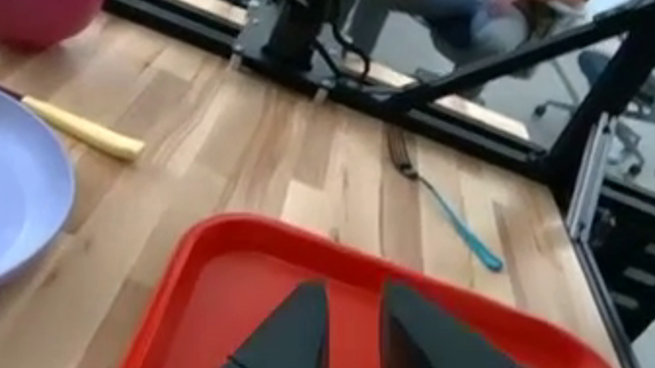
Between point x=468, y=355 and point x=523, y=359, which is further from where the shot was taken?
=> point x=523, y=359
camera to point x=186, y=55 distance pls
=> roughly 72.0 centimetres
What depth does the camera see point x=82, y=43 at?
=> roughly 65.0 centimetres
Guess how far point x=277, y=28 is from the lens.
=> roughly 74.5 centimetres
camera to point x=102, y=57 distance pls
=> roughly 64.2 centimetres
What's the depth to point x=644, y=119?
=> roughly 327.3 centimetres
